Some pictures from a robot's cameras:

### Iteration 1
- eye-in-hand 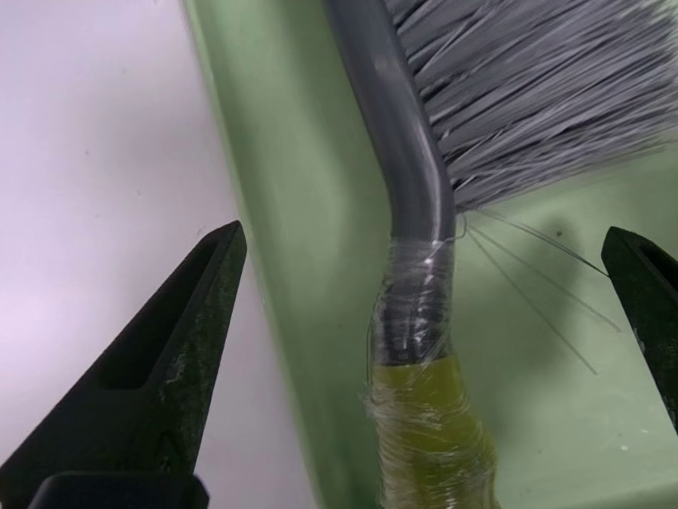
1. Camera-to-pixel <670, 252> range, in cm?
13.2
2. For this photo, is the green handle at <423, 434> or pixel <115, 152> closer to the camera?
green handle at <423, 434>

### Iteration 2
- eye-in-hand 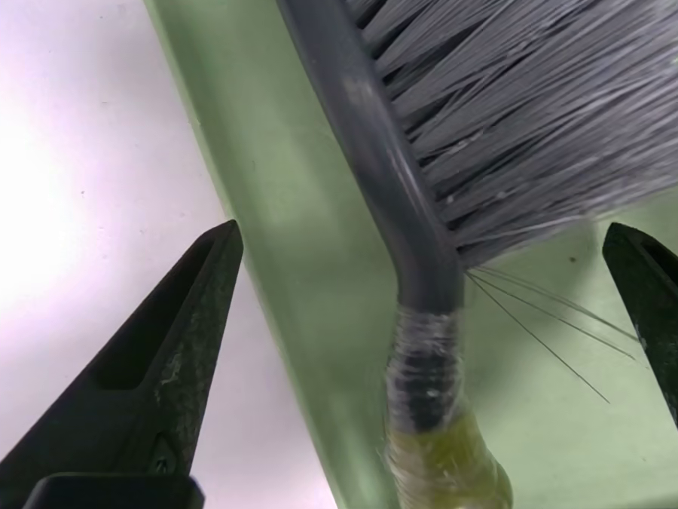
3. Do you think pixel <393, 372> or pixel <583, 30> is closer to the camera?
pixel <583, 30>
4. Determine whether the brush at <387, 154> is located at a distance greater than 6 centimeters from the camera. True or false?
True.

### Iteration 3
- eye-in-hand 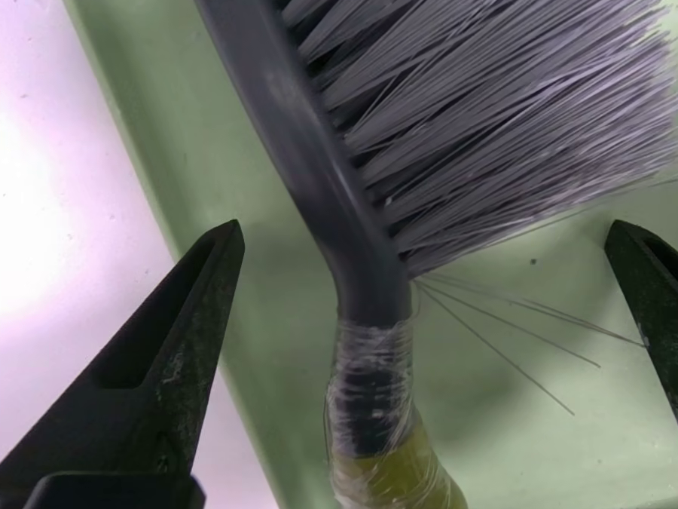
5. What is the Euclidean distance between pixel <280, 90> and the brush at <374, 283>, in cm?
4.2
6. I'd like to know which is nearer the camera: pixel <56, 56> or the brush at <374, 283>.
brush at <374, 283>
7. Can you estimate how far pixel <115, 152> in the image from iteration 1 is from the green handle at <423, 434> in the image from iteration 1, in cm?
13.3

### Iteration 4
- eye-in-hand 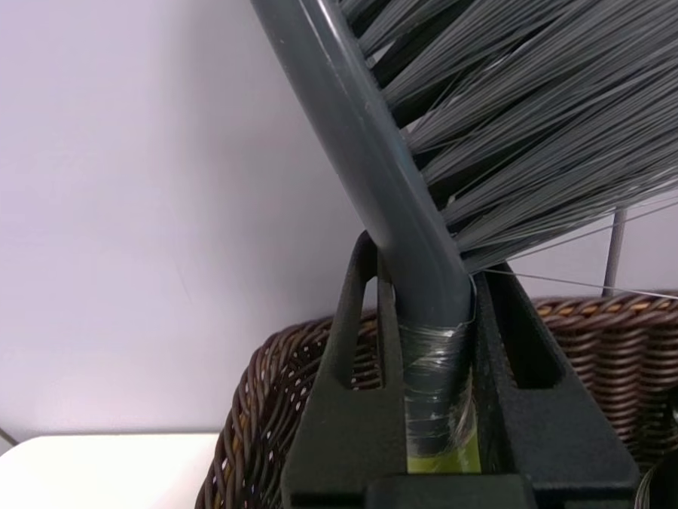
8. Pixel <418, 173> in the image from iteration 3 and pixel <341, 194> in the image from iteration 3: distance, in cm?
1.6
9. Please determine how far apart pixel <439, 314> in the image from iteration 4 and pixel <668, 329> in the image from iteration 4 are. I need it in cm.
15.1

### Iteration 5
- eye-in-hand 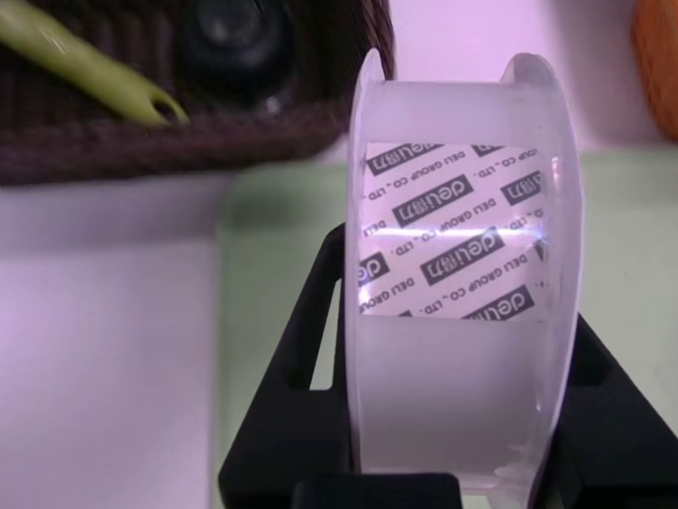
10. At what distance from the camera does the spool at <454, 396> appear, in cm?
7.8
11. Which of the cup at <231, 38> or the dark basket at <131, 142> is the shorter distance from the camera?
dark basket
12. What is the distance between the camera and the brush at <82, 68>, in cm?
31.3

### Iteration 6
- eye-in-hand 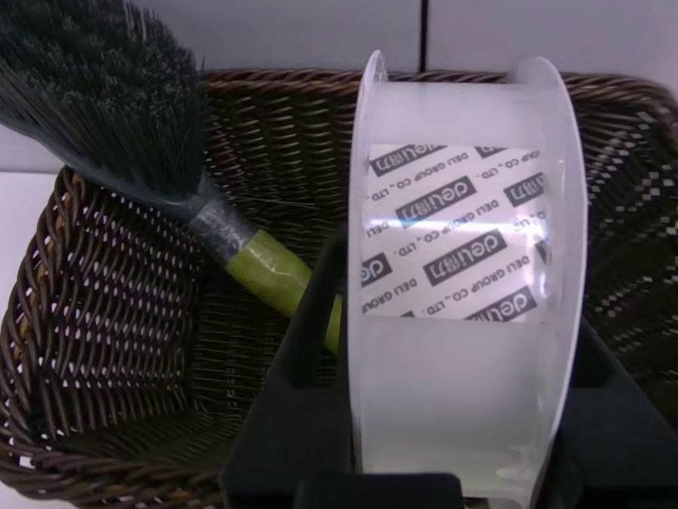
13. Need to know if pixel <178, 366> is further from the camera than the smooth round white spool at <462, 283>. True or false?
True.
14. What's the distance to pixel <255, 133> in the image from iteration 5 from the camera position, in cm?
23.7
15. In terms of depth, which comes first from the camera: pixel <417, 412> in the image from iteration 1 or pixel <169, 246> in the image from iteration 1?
pixel <417, 412> in the image from iteration 1
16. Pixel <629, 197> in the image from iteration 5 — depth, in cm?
32.7
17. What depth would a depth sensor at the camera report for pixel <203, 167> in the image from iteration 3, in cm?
13.8
